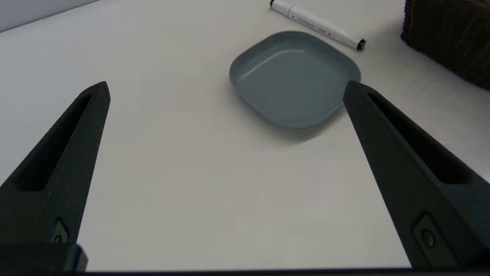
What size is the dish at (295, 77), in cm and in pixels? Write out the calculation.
True span ≈ 13.6 cm
Edge pixels: (248, 48), (339, 111)
Apparent span = sqrt((339 - 248)^2 + (111 - 48)^2) = 111 px
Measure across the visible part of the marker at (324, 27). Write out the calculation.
True span ≈ 15.3 cm
Edge pixels: (270, 1), (364, 46)
Apparent span = sqrt((364 - 270)^2 + (46 - 1)^2) = 104 px
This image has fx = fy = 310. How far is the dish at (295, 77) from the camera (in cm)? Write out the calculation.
Distance = focal length * true span / apparent span = 310 * 13.6 / 111 = 38.0 cm
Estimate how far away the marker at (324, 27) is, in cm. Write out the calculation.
Distance = focal length * true span / apparent span = 310 * 15.3 / 104 = 45.6 cm
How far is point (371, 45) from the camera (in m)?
0.405
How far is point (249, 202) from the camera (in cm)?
30.1
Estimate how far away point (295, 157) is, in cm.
32.4
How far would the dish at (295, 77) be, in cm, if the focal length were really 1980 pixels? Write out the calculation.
Distance = focal length * true span / apparent span = 1980 * 13.6 / 111 = 242.6 cm
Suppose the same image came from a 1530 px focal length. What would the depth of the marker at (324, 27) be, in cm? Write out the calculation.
Distance = focal length * true span / apparent span = 1530 * 15.3 / 104 = 225.1 cm
